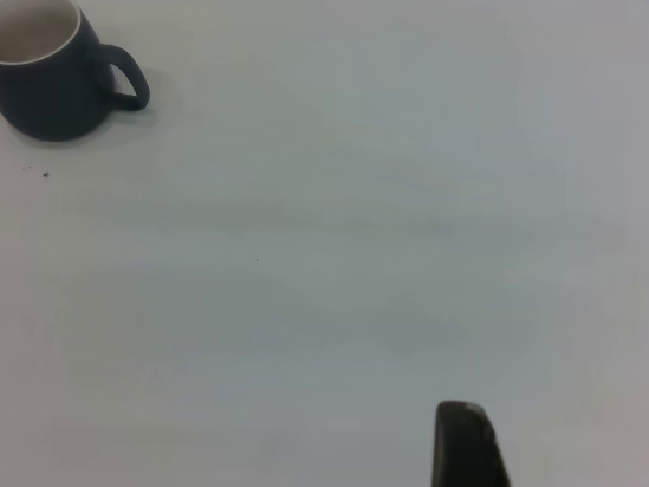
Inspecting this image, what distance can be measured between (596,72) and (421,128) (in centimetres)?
16.1

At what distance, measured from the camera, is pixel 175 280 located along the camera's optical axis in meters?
0.52

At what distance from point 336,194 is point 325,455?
20.2cm

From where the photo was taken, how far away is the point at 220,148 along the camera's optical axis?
1.918 ft

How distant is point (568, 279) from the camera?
51.9 centimetres

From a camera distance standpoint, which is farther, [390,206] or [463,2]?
[463,2]

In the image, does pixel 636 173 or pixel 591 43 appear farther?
pixel 591 43

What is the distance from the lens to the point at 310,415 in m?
0.47

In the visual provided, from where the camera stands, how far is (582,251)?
53.1 cm

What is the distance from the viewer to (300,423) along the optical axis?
0.47 metres

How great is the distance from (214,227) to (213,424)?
152mm

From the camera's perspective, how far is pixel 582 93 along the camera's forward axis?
0.61m

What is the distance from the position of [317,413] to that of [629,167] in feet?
1.02

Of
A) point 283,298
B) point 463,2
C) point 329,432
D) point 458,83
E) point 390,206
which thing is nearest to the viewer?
point 329,432

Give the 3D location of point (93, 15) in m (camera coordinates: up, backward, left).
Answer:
(0.208, -0.663, 0.210)

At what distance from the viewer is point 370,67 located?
62.5cm

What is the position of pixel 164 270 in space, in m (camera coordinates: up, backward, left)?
(-0.020, -0.528, 0.117)

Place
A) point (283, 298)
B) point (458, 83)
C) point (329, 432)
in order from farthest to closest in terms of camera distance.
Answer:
point (458, 83), point (283, 298), point (329, 432)

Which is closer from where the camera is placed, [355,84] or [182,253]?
[182,253]

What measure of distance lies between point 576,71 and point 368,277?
0.27 meters

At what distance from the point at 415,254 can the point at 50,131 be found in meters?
0.30

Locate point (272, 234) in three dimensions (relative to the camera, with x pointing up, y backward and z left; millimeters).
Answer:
(7, -542, 39)

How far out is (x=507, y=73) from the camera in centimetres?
61.9
